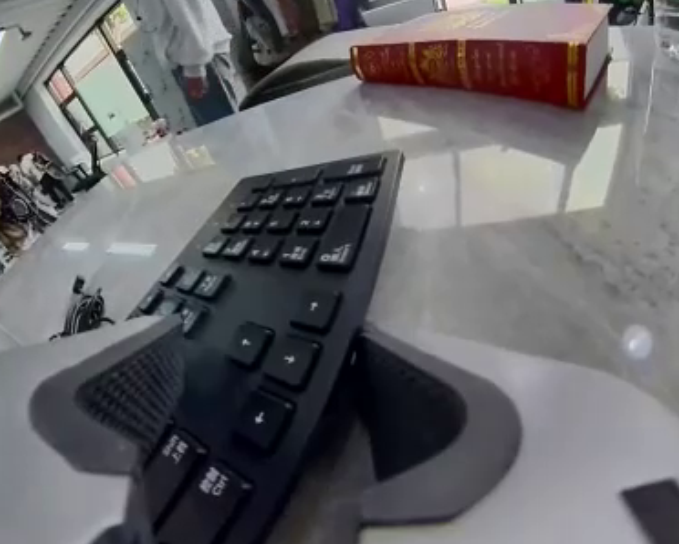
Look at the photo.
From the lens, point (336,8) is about 164 cm away.
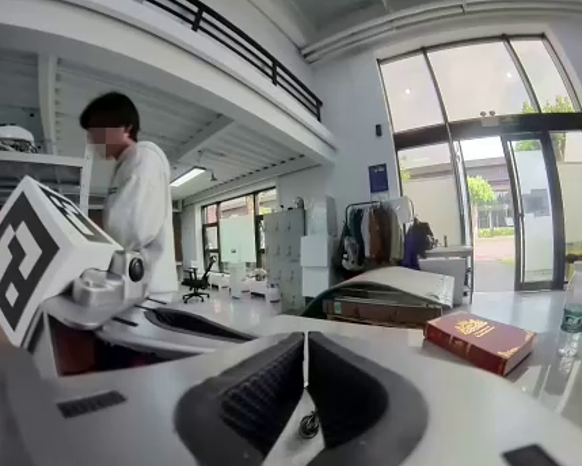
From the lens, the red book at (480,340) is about 35 cm away.
